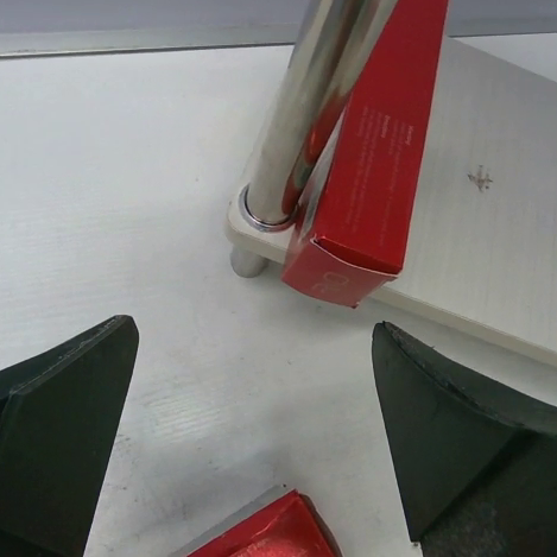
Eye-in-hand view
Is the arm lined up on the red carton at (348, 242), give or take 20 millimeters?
No.
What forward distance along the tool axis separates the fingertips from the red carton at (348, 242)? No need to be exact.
45 millimeters.
